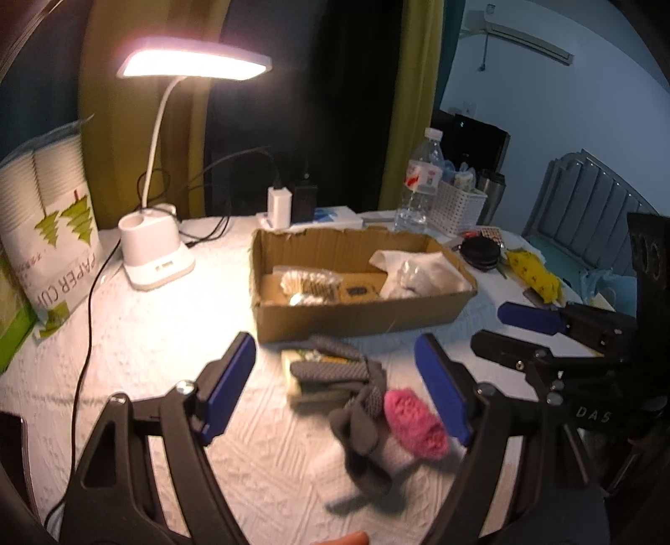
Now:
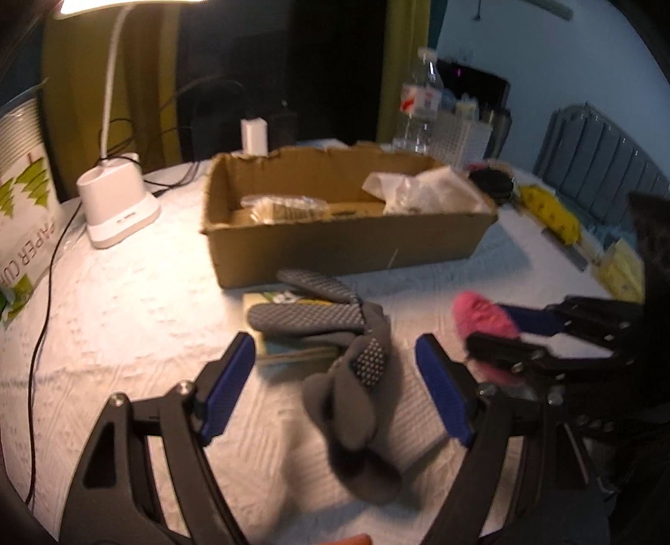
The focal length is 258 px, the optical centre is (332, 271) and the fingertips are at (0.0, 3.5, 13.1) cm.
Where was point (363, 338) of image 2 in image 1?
[368, 386]
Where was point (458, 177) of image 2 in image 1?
[447, 261]
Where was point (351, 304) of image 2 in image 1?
[360, 362]
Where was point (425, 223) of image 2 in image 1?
[417, 301]
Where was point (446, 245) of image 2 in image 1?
[433, 314]
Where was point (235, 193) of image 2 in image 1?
[266, 261]
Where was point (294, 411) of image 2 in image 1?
[318, 435]
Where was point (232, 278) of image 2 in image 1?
[270, 335]
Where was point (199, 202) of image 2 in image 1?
[229, 260]
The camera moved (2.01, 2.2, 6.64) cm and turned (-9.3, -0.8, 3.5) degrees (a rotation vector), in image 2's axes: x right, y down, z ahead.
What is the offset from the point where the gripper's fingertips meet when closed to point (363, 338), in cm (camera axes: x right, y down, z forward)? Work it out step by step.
In image 1: (368, 386)
Lens distortion: too large to triangulate
Depth ≈ 13.6 cm
Right of the camera = (x − centre x) × depth ÷ focal length = (363 − 332) × 13.6 ÷ 258 = 1.6 cm
Down from the camera = (y − centre y) × depth ÷ focal length = (338 − 271) × 13.6 ÷ 258 = 3.5 cm
From the fingertips = (right, down, depth) − fingertips = (1.6, 3.5, 13.6) − (0.0, 3.5, 13.1) = (1.6, 0.0, 0.5) cm
If I closed now, would that point be between the fingertips? yes
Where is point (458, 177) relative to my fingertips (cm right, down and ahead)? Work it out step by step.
In image 1: (447, 261)
Lens distortion: too large to triangulate
Depth ≈ 20.9 cm
Right of the camera ≈ 11.8 cm
Down from the camera ≈ -8.7 cm
From the fingertips = (right, down, depth) − fingertips = (11.8, -8.7, 20.9) − (0.0, 3.5, 13.1) = (11.8, -12.2, 7.8) cm
If I closed now, would that point be between the fingertips? no
